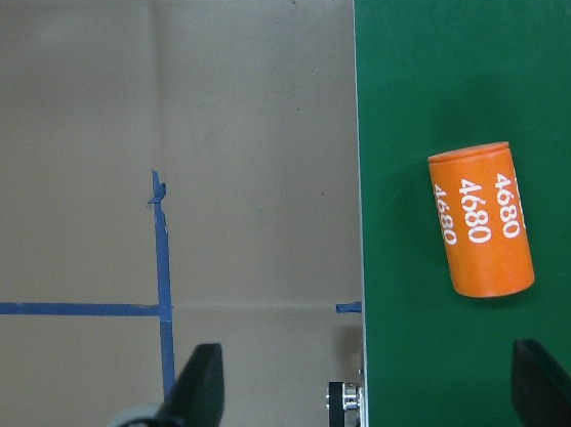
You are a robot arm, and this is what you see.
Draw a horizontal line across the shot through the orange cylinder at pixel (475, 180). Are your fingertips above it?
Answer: no
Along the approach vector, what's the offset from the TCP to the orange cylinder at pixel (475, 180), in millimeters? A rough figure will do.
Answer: 108 mm
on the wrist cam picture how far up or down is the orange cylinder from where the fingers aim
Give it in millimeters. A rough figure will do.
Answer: 49 mm up
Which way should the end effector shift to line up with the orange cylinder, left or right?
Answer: right
